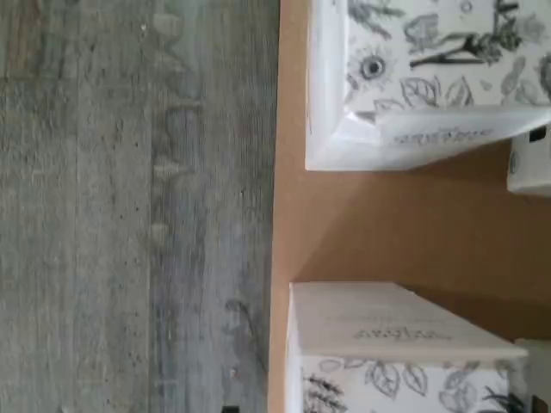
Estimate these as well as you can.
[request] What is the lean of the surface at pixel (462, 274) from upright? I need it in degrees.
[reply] about 88 degrees
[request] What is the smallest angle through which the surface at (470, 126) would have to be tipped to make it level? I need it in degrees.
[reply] about 83 degrees
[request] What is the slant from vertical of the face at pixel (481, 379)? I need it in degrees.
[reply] about 87 degrees
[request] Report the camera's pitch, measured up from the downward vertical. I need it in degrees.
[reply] about 2 degrees
